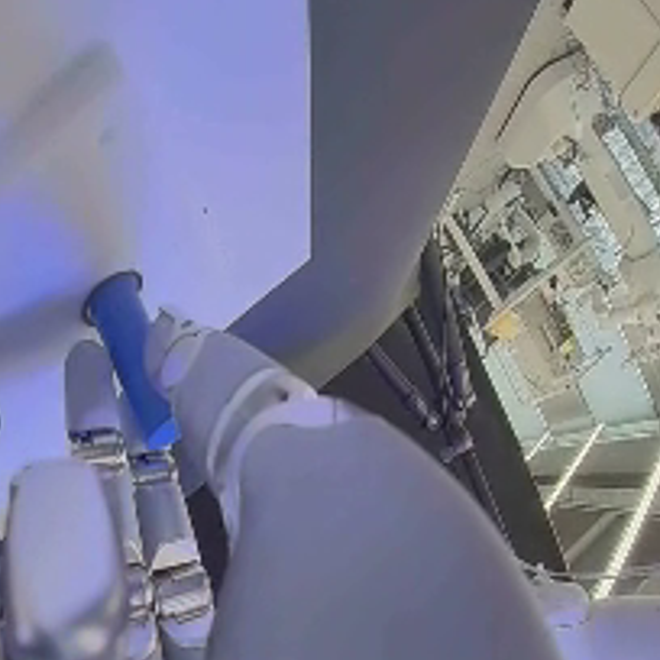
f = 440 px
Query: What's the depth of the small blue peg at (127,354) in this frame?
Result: Around 4.8 inches
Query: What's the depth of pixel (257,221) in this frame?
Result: Around 7.1 inches
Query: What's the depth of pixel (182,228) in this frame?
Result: Around 5.7 inches
